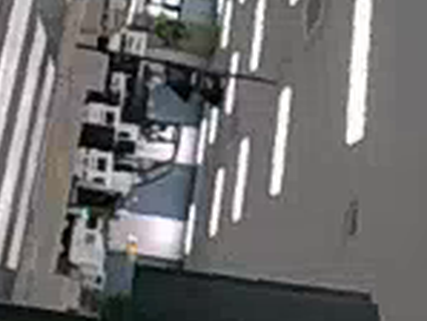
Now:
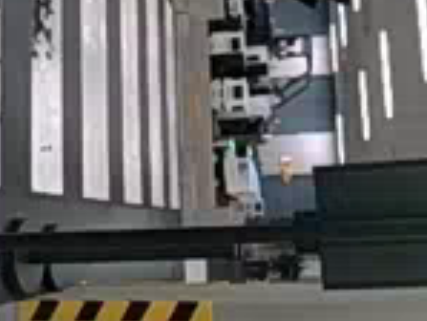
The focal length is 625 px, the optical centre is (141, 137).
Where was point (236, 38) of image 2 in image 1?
[111, 112]
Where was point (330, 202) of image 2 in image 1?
[139, 303]
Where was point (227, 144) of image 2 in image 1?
[80, 213]
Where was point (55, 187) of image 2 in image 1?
out of view
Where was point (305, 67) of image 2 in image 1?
[171, 154]
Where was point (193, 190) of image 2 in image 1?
[35, 252]
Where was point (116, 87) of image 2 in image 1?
out of view
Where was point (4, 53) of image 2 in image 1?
out of view
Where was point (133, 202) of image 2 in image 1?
out of view
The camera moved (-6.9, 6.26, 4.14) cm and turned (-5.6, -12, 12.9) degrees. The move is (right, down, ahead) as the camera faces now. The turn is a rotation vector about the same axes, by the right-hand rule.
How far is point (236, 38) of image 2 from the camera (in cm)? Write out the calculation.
Match in image 1: (111, 112)
Lens distortion: small
With the camera's turn undone = (111, 112) rotated by (5.6, 12, -12.9) degrees = (230, 43)
Parallax in x = 230 - 236 = -6 px, too small to triangulate
Depth by eye ≈ 904.5 cm
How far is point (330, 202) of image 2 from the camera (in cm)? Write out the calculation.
Match in image 1: (139, 303)
Lens distortion: small
With the camera's turn undone = (139, 303) rotated by (5.6, 12, -12.9) degrees = (300, 224)
Parallax in x = 300 - 330 = -30 px
Pixels from centre = 300 - 141 = 159 px
Depth = (focal length · move right - pixels from centre · move ahead) / parallax = (625 · (-6.9) - 159 · 4.14) / (-30) = (-4312.5 - 658.26) / (-30) = -4970.76 / (-30) = 165.7 cm
